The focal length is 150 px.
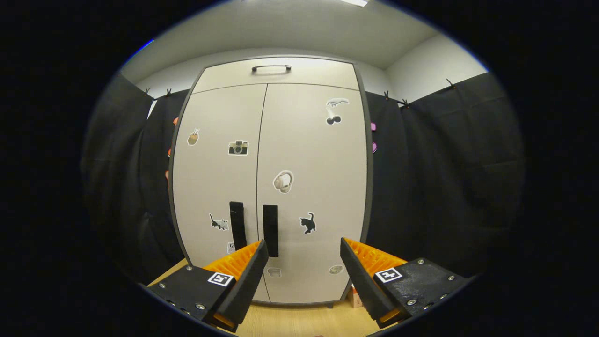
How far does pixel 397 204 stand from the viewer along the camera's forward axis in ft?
2.85

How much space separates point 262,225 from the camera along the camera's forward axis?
1.068 ft

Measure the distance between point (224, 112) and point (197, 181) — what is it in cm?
21.5

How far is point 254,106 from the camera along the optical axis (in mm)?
336

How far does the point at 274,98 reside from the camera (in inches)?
13.41

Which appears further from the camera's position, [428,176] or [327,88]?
[428,176]

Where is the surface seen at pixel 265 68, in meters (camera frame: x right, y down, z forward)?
(-0.110, -0.366, 0.347)

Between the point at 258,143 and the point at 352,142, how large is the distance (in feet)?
0.74

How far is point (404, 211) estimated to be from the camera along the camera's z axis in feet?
2.83

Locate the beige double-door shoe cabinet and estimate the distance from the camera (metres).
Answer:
[276, 187], 0.329 metres

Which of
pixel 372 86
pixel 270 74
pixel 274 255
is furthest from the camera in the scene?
pixel 372 86

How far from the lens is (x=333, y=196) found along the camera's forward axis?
0.34 m

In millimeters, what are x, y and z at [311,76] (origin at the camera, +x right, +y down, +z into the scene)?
(34, -320, 354)

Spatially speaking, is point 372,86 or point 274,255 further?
point 372,86

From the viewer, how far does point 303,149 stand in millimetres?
337

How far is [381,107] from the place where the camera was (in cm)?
92.5

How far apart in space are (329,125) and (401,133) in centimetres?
92.4

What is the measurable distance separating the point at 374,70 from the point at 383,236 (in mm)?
2531
